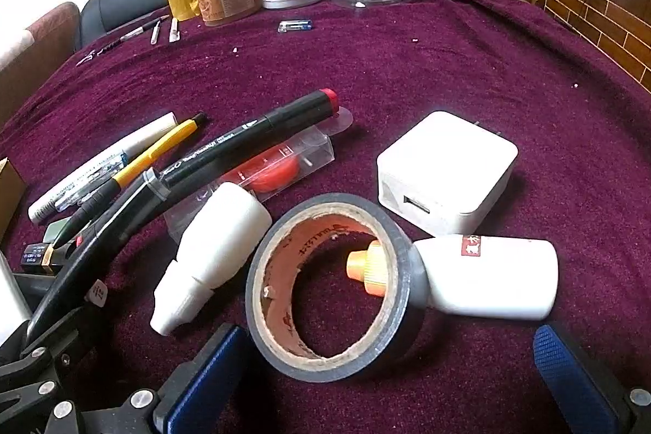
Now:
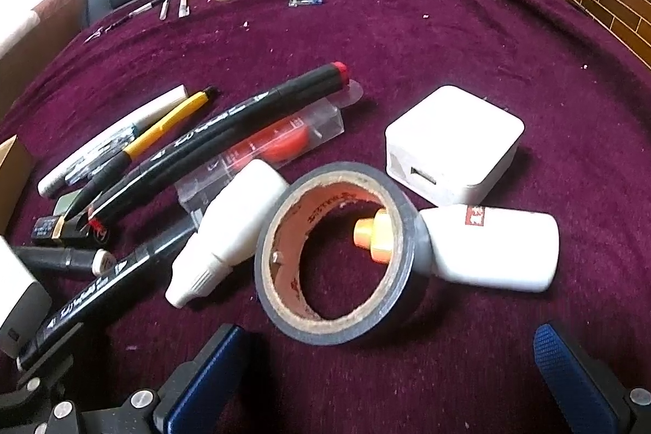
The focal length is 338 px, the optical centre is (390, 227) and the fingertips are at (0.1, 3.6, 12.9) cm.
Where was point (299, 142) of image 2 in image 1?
[289, 171]
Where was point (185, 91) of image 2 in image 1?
[174, 118]
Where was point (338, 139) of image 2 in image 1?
[329, 168]
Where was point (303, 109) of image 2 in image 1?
[292, 137]
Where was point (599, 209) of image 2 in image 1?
[595, 230]
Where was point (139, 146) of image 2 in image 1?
[128, 174]
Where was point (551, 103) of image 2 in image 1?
[544, 124]
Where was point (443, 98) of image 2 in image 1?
[434, 124]
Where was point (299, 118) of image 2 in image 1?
[289, 146]
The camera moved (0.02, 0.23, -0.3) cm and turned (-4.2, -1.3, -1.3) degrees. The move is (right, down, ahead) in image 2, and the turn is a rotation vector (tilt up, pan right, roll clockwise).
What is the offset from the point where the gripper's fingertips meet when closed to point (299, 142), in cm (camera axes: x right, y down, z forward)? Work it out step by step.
Same point in image 1: (289, 171)
Lens distortion: small
Without the rotation = (289, 171) rotated by (4.2, 1.3, 1.3) degrees = (297, 143)
Disparity in x = 297 - 299 = -2 px, too small to triangulate
Depth ≈ 14.9 cm
Right of the camera ≈ -4.2 cm
Down from the camera ≈ -4.0 cm
Offset = (right, down, depth) - fingertips = (-4.2, -4.0, 14.9) - (0.1, 3.6, 12.9) = (-4.3, -7.6, 2.0) cm
Between the fingers? no
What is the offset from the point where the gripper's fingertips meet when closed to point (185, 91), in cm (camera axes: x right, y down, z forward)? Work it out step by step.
Same point in image 1: (174, 118)
Lens distortion: too large to triangulate
Depth ≈ 18.0 cm
Right of the camera ≈ -13.6 cm
Down from the camera ≈ -9.0 cm
Offset = (right, down, depth) - fingertips = (-13.6, -9.0, 18.0) - (0.1, 3.6, 12.9) = (-13.7, -12.6, 5.1) cm
Between the fingers? no
